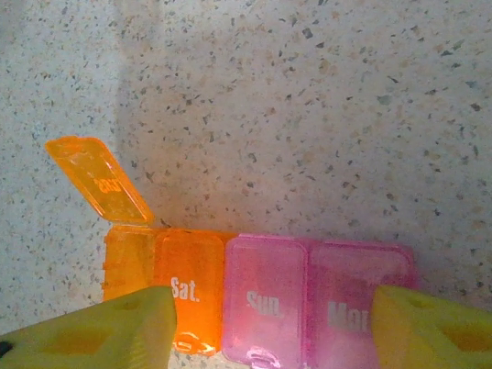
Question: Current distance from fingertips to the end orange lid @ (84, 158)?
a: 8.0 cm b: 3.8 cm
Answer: a

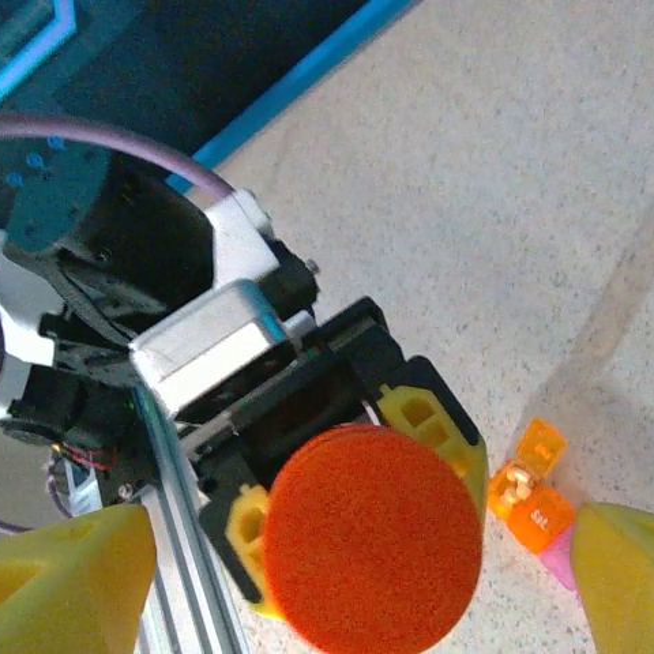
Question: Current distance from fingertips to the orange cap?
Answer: 2.2 cm

